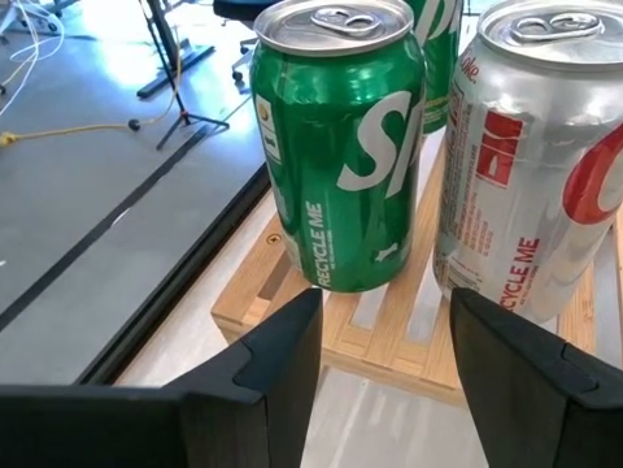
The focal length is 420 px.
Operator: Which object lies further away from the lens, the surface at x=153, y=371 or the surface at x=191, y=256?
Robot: surface at x=191, y=256
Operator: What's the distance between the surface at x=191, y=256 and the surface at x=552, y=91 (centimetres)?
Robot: 39.7
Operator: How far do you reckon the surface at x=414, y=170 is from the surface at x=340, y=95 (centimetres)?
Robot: 5.4
